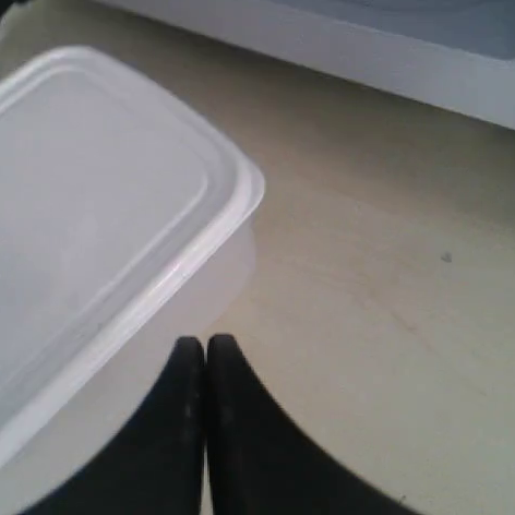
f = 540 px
[request] How far should the hand move laterally to line up with the microwave located at 472,54? A rough figure will do.
[reply] right by 10 cm
[request] Does the hand have to go higher or lower in its camera image to point at the microwave located at 472,54?
[reply] up
